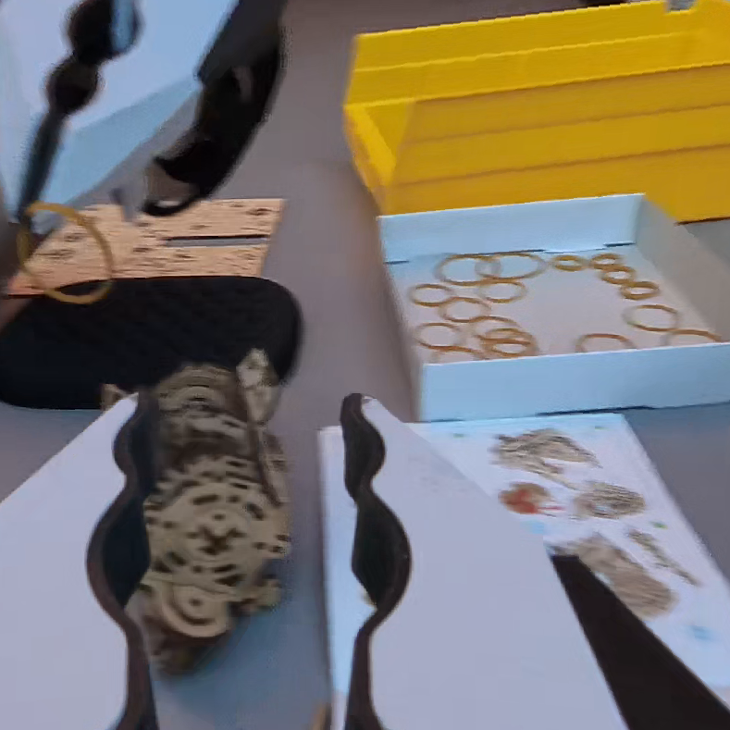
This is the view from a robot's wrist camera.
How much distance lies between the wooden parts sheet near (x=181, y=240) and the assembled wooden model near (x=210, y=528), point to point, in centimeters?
Approximately 38.0 cm

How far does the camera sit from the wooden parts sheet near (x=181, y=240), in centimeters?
Approximately 57.7 cm

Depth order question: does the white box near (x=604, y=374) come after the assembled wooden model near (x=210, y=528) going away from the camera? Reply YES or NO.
YES

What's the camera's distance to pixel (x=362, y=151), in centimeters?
Approximately 61.2 cm

